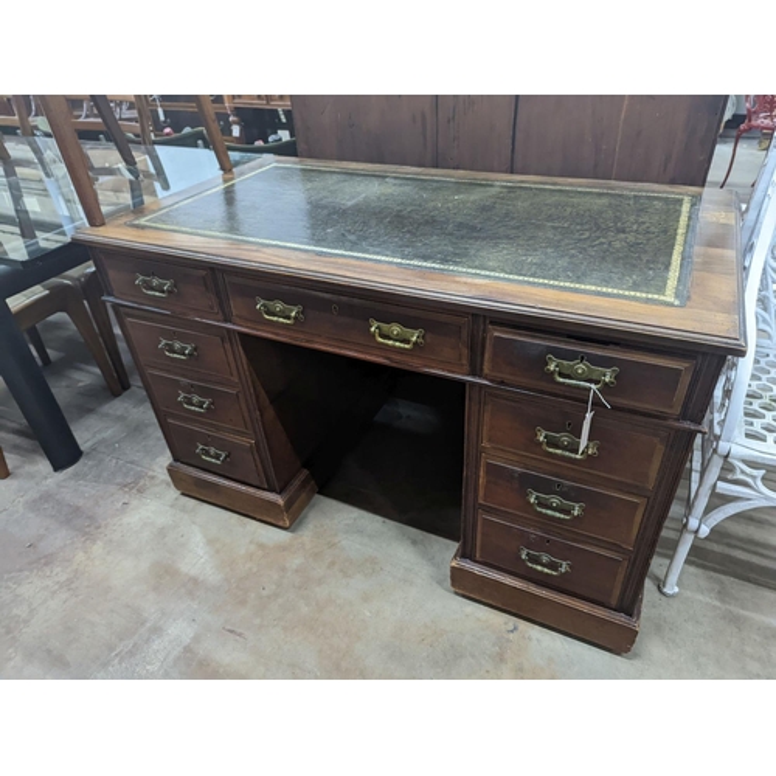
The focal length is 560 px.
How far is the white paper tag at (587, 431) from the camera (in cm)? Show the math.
Edge pixels: (589, 411), (581, 455)
True span ≈ 7.7 cm
Apparent span = √((589 - 581)² + (455 - 411)²) = 45 px
Distance = focal length × true span / apparent span = 560 × 7.7 / 45 = 95.8 cm
